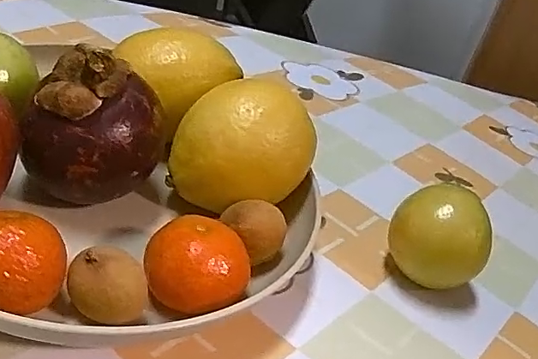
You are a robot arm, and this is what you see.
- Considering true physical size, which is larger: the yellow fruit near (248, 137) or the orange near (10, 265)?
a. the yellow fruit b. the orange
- a
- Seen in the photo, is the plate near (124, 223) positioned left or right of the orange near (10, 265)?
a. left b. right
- b
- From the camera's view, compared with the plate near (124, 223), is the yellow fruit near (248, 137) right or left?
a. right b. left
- a
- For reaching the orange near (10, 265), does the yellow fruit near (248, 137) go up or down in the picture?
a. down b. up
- a
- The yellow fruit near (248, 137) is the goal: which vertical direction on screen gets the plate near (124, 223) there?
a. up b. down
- a
